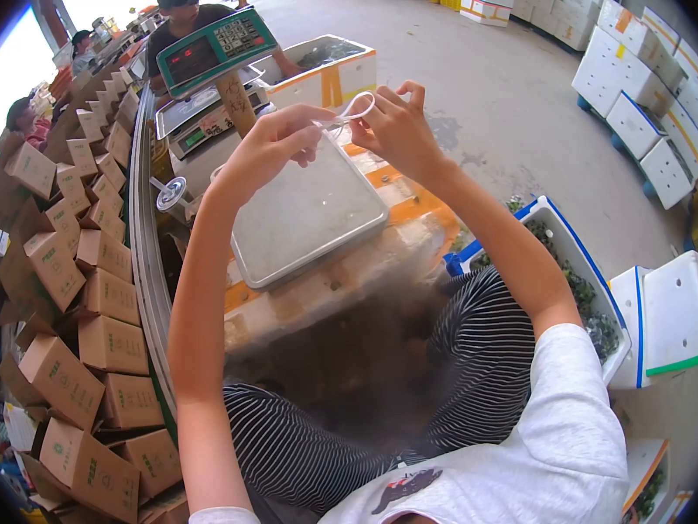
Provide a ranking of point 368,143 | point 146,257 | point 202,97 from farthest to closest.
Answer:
point 202,97 → point 146,257 → point 368,143

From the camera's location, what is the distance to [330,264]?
52.4cm

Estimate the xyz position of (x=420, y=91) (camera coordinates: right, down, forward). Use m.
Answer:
(0.081, -0.194, 0.253)

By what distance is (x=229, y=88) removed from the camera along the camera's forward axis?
0.45 metres

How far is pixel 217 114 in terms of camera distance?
56.5 cm

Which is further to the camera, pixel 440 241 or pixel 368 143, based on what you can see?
pixel 440 241

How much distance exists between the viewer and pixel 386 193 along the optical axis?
57.8 centimetres

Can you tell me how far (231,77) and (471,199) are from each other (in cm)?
52.0

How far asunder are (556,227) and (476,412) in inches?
19.64

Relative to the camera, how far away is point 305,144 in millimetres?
253

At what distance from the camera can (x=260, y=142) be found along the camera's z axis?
22.2 centimetres

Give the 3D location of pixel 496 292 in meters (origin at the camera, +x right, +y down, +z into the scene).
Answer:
(0.191, 0.040, 0.307)

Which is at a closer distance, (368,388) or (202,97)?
(368,388)

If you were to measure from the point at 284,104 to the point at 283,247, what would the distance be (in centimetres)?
64.8

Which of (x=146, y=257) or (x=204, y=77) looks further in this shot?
(x=146, y=257)

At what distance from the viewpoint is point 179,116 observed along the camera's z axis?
0.54 m

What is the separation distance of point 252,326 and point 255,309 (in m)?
0.04

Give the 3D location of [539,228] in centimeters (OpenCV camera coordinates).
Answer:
(48.0, -8.4, 54.7)

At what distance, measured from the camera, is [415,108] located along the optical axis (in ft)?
0.88

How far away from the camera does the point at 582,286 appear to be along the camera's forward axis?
46.9 centimetres

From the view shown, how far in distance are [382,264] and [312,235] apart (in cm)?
15.3

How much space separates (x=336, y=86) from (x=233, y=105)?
515 mm

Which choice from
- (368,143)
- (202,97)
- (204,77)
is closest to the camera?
(368,143)
